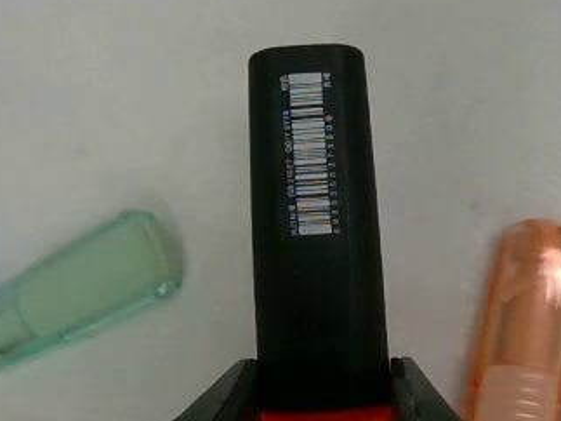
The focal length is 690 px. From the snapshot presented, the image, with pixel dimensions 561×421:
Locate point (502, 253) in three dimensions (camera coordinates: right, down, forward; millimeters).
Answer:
(56, 11, 170)

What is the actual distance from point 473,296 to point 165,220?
3.66 inches

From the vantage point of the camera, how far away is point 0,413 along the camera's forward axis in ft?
0.732

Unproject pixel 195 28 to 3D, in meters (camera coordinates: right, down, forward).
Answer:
(-0.024, -0.053, 0.214)

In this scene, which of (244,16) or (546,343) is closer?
(546,343)

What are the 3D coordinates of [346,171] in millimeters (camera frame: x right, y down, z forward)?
(14, -8, 141)

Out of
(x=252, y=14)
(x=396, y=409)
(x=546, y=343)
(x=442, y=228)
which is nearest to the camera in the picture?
(x=396, y=409)

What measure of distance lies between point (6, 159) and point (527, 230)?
163mm

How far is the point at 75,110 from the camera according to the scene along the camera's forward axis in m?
0.225

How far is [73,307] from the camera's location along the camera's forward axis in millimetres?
204

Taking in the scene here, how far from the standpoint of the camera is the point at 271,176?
141mm

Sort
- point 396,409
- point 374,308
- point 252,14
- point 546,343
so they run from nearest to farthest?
point 396,409 → point 374,308 → point 546,343 → point 252,14

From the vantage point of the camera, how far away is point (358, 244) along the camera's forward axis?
0.138 meters

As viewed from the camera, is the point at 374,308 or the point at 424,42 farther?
the point at 424,42

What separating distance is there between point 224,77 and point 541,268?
106mm

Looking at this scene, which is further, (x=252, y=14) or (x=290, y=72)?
(x=252, y=14)

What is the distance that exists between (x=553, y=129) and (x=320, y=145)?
0.071 metres

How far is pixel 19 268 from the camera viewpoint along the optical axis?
226mm

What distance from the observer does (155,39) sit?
0.715ft

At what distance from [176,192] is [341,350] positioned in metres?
0.093

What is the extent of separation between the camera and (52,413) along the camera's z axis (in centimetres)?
21.7

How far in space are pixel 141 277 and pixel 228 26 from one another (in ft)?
0.253

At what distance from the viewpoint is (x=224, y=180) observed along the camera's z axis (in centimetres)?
20.5
